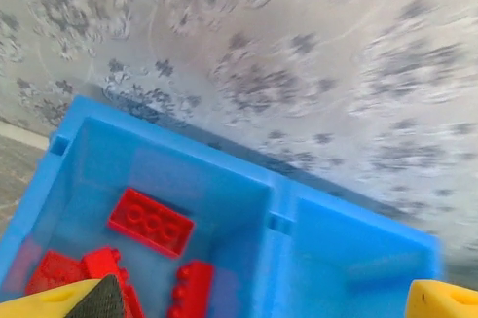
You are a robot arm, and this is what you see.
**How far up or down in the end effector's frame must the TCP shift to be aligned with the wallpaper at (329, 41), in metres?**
0.042 metres up

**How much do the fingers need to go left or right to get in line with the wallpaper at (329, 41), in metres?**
0.035 metres to the right

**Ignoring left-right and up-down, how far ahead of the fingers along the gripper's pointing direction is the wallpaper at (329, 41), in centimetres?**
13.3 centimetres

